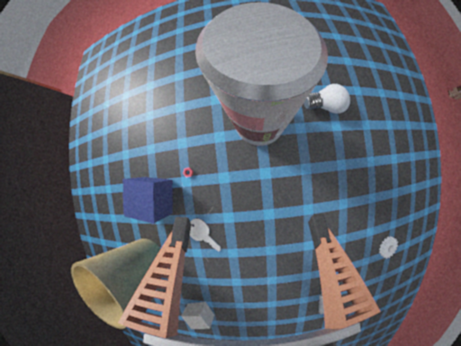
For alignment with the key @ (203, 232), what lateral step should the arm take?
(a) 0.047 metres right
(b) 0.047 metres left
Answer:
(b) 0.047 metres left
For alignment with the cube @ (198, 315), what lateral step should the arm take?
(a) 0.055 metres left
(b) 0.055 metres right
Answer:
(a) 0.055 metres left
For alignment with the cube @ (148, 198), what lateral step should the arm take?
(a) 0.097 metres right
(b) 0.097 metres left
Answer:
(b) 0.097 metres left
